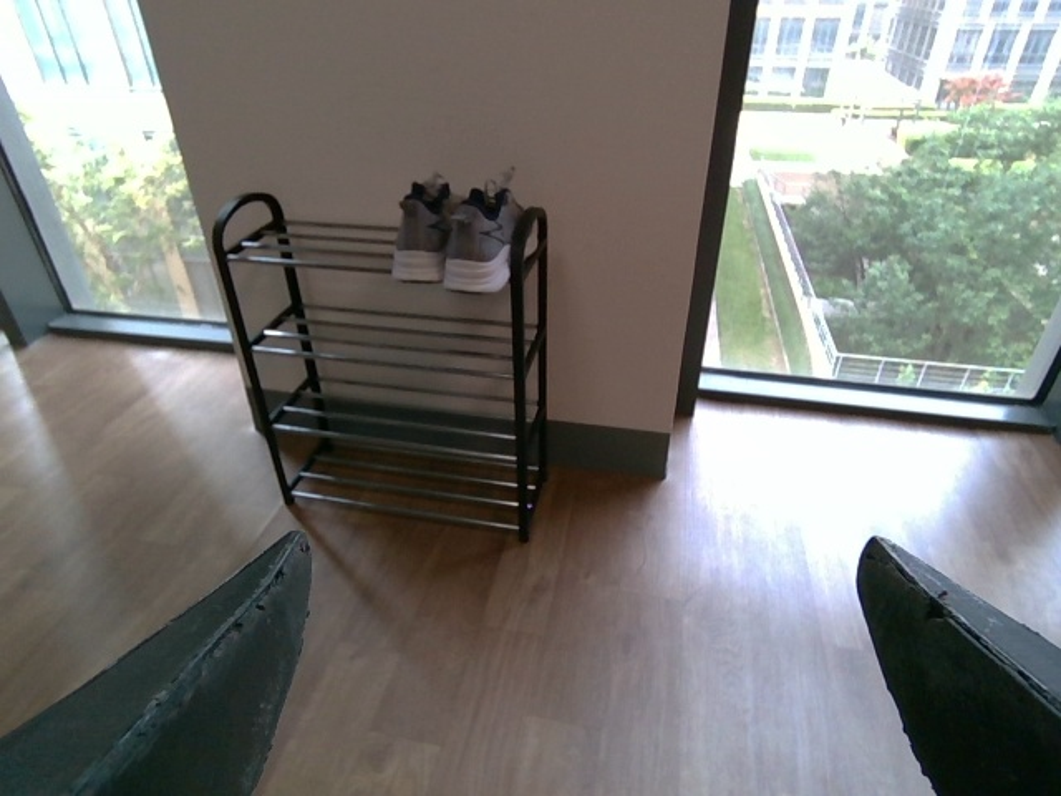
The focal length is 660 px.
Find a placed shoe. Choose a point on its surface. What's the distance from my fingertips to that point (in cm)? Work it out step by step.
Where the fingertips would meet: at (582, 554), depth ~ 10.0 cm
Placed shoe: at (425, 206), depth ~ 92.5 cm
Ahead = object depth - fingertip depth = 92.5 - 10.0 = 82.5 cm
Right of the fingertips ~ -15.6 cm
Down from the fingertips ~ -30.2 cm
Total distance = sqrt(ahead**2 + right**2 + down**2) = sqrt(82.5**2 + (-15.6)**2 + (-30.2)**2) = 89.2 cm
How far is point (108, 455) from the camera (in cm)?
140.6
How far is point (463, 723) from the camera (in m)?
0.89
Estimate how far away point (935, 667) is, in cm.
8.3
